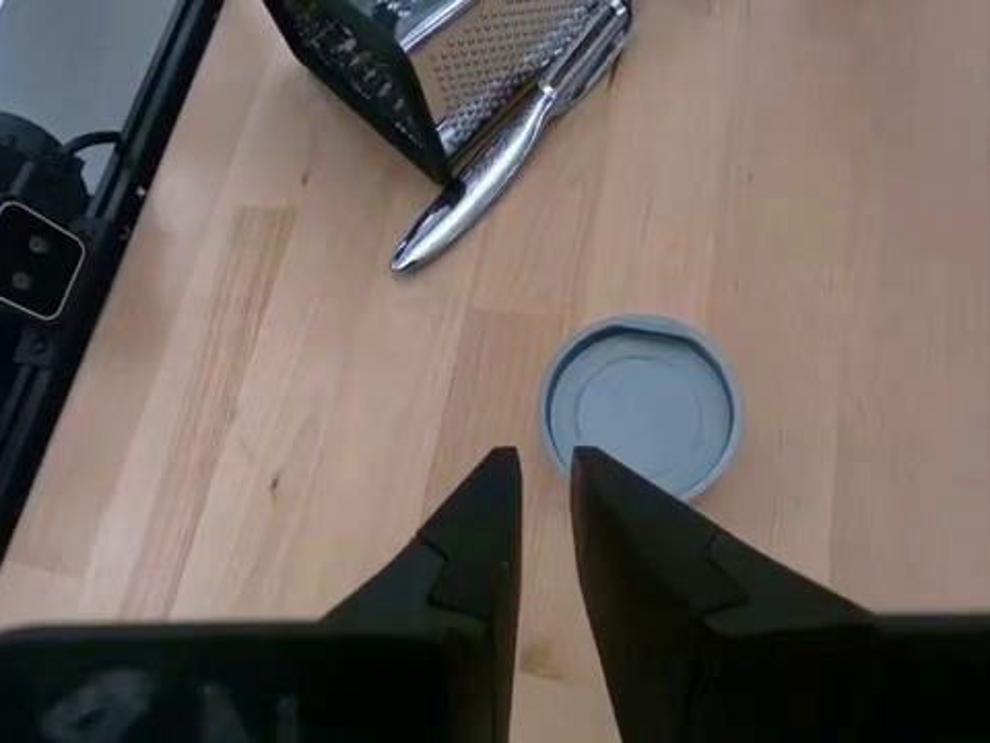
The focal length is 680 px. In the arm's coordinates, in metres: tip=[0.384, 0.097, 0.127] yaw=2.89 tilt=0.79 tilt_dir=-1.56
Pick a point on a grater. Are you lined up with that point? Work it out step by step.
Grater: at (430, 62)
Where the gripper would land if lowered vertically: (619, 572)
Error right in the picture ≈ -0.052 m
Error up in the picture ≈ 0.175 m
Picture right, in the arm's axes = (cos(yaw), sin(yaw)) = (cos(2.89), sin(2.89)) = (-0.969, 0.249)
Picture up, in the arm's axes = (-sin(yaw), cos(yaw)) = (-0.249, -0.969)
Move = error right · picture right + error up · picture up = -0.052 · (-0.969, 0.249) + 0.175 · (-0.249, -0.969) = (0.007, -0.183) m
Goal = tip + move = (0.384, 0.097) + (0.007, -0.183) = (0.391, -0.086) m
Length of the move = √(0.007² + (-0.183)²) = 0.183 m
Lined up (within 0.02 m)? 0.183 ≥ 0.02, so no
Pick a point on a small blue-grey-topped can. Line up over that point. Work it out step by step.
Small blue-grey-topped can: at (640, 391)
Where the gripper would land if lowered vertically: (619, 572)
Error right in the picture ≈ 0.012 m
Error up in the picture ≈ 0.054 m
Picture right, in the arm's axes = (cos(yaw), sin(yaw)) = (cos(2.89), sin(2.89)) = (-0.969, 0.249)
Picture up, in the arm's axes = (-sin(yaw), cos(yaw)) = (-0.249, -0.969)
Move = error right · picture right + error up · picture up = 0.012 · (-0.969, 0.249) + 0.054 · (-0.249, -0.969) = (-0.025, -0.049) m
Goal = tip + move = (0.384, 0.097) + (-0.025, -0.049) = (0.359, 0.048) m
Length of the move = √((-0.025)² + (-0.049)²) = 0.055 m
Lined up before moving (within 0.02 m)? 0.055 ≥ 0.02, so no
